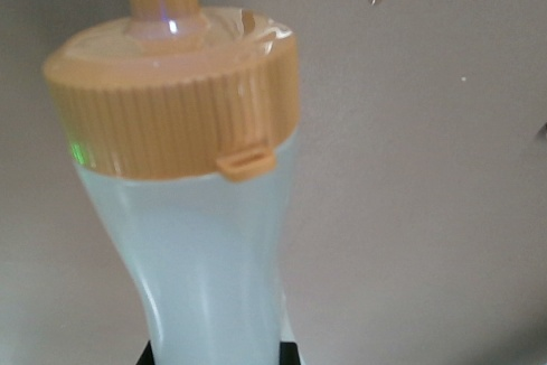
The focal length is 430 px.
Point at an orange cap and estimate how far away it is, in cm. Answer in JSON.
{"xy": [179, 89], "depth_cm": 11.0}
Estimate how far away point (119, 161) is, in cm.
10.8
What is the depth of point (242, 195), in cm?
11.4
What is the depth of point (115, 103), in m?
0.108
